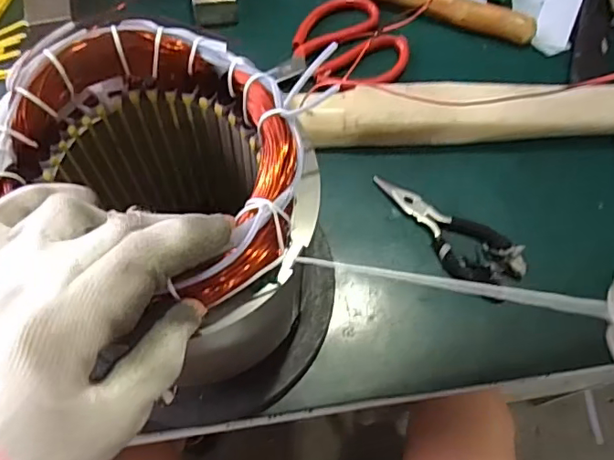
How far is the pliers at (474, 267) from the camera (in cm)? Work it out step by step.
Opposite edges: (373, 183), (523, 252)
Real size across the line of sight ~ 12.5 cm
Size in the image = sqrt((523 - 373)**2 + (252 - 183)**2) = 165 px
Focal length ~ 530 px
Depth = focal length * real size / size in the image = 530 * 12.5 / 165 = 40.2 cm
